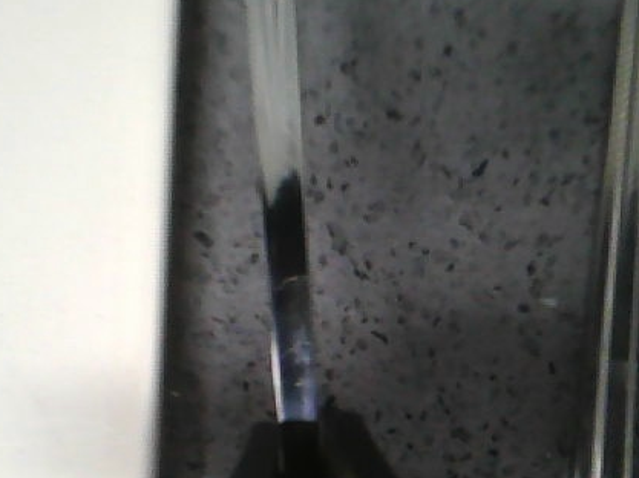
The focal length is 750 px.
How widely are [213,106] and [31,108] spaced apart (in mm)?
41

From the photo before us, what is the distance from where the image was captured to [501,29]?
165 millimetres

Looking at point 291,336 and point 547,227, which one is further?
point 547,227

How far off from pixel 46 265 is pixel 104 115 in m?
0.04

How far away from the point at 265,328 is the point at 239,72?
0.06m

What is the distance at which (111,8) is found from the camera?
0.17 m

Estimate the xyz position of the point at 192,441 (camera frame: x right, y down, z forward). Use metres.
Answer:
(-0.028, 0.044, 0.163)

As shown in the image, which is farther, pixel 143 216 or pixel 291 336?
pixel 143 216

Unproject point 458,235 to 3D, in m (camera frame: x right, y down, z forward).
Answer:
(0.030, -0.001, 0.163)

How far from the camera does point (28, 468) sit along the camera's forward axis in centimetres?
16.3

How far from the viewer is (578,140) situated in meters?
0.16

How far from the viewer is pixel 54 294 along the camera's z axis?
0.17 metres

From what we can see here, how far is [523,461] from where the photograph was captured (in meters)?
0.16

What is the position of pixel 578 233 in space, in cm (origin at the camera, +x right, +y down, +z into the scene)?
(5.5, -0.1, 16.2)

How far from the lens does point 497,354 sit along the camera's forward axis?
0.528ft

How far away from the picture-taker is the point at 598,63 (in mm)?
164

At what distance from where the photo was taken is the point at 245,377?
0.16 m

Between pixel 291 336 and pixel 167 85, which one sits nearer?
pixel 291 336

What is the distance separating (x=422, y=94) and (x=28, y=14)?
0.09 metres

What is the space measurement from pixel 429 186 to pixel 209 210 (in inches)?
1.90

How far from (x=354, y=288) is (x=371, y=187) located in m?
0.02
